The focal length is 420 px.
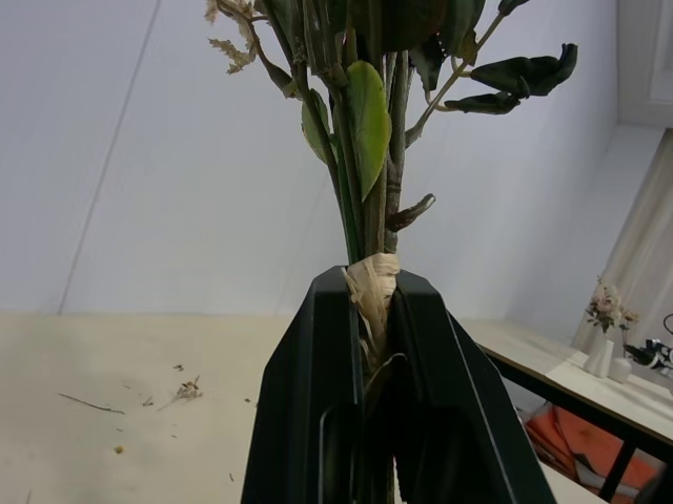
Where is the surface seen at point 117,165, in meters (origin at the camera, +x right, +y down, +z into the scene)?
(-0.263, -0.106, 0.494)

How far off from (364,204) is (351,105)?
0.077 feet

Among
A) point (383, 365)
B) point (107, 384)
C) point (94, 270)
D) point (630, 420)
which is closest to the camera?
point (383, 365)

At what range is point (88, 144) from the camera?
46.4 cm

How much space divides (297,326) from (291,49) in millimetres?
79

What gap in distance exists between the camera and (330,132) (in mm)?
104

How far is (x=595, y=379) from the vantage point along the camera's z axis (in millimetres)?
1204

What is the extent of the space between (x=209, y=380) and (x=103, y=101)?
0.333 meters

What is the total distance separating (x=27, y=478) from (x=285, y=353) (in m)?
0.292

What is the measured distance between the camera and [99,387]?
36.8cm

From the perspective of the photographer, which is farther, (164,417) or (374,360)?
(164,417)

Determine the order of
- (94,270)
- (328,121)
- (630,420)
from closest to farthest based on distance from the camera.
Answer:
(328,121) → (94,270) → (630,420)

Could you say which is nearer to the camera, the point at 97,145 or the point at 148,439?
the point at 148,439

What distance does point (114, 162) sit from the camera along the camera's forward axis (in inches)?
19.28

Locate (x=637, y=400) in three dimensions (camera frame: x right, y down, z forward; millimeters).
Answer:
(831, 407, 1129)

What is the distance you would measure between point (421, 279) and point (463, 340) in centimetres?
1.9

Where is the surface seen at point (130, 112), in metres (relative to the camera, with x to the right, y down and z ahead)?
(-0.240, -0.165, 0.481)

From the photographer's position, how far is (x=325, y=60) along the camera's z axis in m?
0.099

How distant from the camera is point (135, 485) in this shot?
28.3cm

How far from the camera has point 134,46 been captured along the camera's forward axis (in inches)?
17.91

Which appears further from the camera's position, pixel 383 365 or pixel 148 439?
pixel 148 439

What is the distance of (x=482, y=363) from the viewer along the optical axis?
0.066m

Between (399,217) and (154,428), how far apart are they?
1.105 feet
